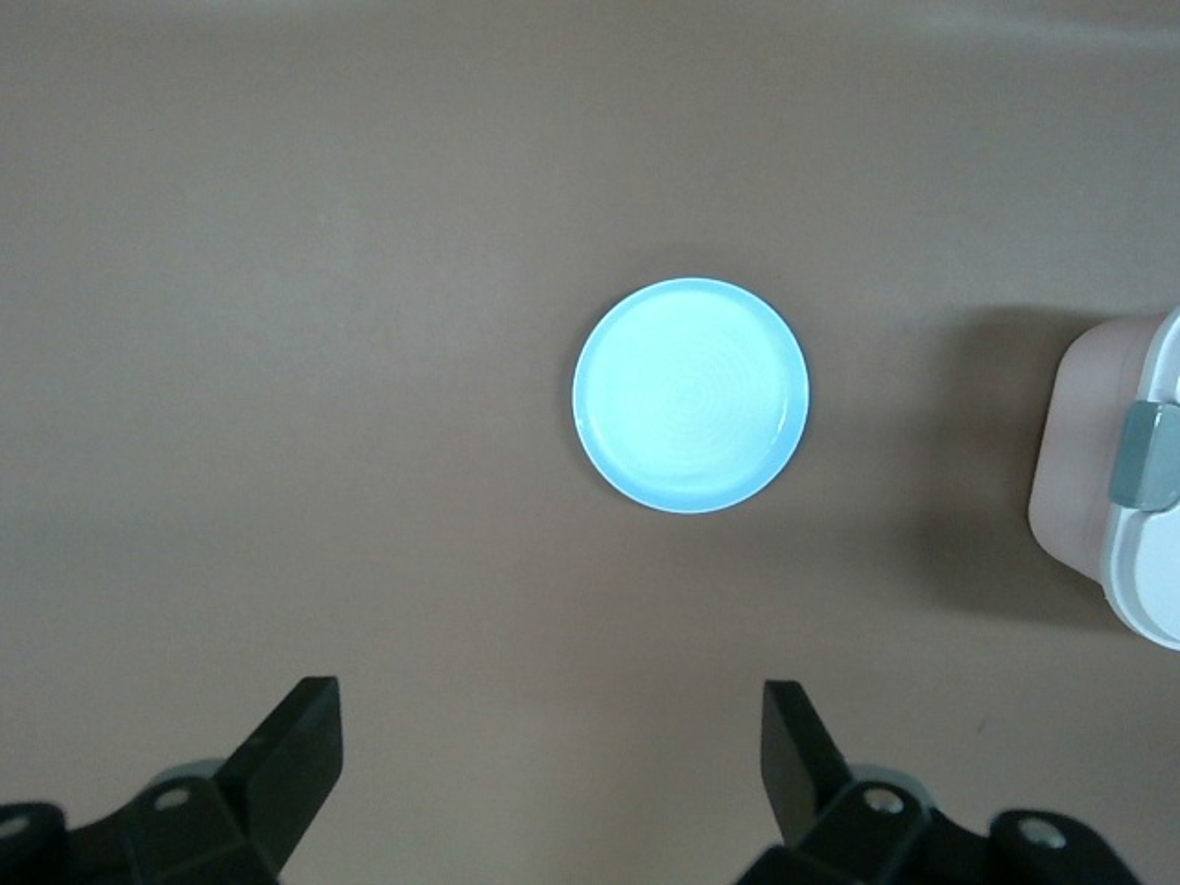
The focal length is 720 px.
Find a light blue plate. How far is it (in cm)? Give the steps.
Pixel: (690, 377)
Edges: (574, 395), (808, 395)
Span in pixels = 808 − 574 = 234 px
Physical span ≈ 18.6 cm
Distance from the camera = focal length × physical span / span in pixels = 720 × 18.6 / 234 = 57.2 cm
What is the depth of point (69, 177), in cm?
57.3
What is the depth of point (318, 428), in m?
0.594
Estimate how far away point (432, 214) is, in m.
0.570
